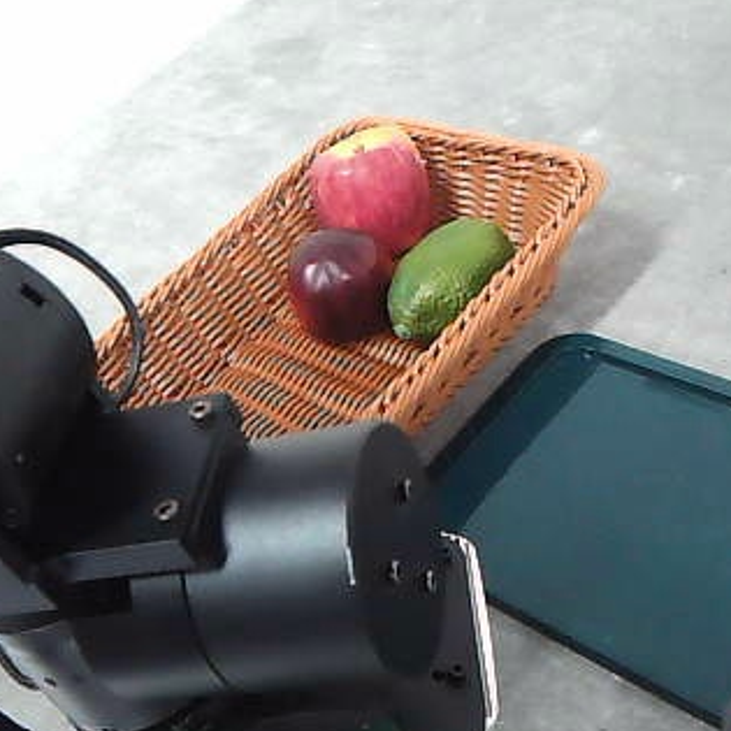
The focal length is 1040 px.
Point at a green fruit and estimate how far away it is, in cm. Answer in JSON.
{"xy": [444, 272], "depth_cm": 54.3}
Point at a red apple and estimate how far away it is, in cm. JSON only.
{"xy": [367, 184], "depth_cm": 59.2}
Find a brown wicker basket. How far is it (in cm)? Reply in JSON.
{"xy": [228, 335], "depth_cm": 62.0}
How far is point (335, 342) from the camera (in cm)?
59.4
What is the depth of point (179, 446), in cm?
24.4
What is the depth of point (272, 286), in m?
0.63
